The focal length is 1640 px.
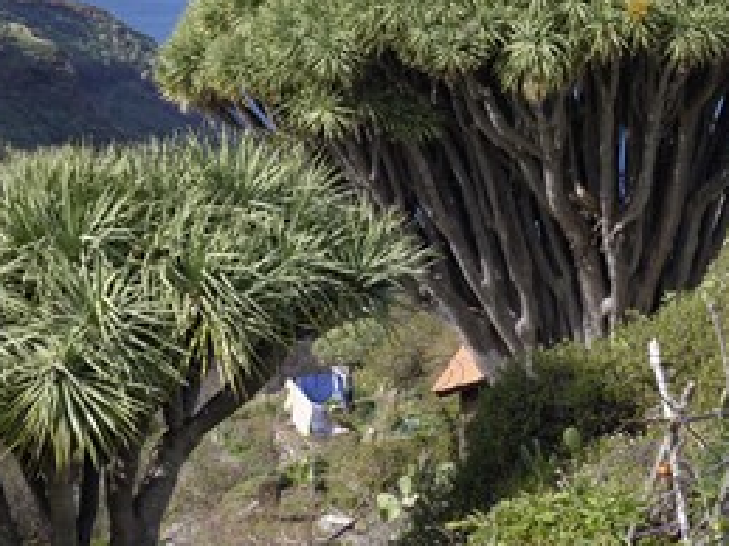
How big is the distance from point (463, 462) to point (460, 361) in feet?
27.1

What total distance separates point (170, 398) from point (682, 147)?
5475 millimetres

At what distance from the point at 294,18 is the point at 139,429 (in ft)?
14.8

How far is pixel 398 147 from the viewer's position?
13.0 m

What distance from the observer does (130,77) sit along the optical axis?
208 ft

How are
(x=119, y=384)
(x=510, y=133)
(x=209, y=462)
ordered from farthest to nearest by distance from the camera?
(x=209, y=462), (x=510, y=133), (x=119, y=384)

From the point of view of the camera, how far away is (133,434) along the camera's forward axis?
27.5 feet

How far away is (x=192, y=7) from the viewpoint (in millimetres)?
13290

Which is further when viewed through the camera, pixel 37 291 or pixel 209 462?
pixel 209 462

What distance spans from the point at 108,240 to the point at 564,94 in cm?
450

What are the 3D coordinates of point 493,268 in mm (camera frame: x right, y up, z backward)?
(1038, 35, -13126)

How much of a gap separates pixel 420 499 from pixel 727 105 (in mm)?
4716

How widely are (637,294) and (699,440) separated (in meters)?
6.75

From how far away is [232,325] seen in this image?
8.23 metres

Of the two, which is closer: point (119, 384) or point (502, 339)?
point (119, 384)

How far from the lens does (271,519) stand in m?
15.3

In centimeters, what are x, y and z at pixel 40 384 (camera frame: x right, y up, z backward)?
(-156, -54, -790)

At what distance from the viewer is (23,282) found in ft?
27.5

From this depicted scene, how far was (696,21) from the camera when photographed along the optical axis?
11.2 m

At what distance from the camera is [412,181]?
12989 millimetres

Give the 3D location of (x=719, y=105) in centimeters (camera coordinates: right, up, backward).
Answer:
(282, 133, -1298)

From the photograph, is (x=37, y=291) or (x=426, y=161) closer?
(x=37, y=291)

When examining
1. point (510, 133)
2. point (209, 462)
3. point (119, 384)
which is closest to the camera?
point (119, 384)
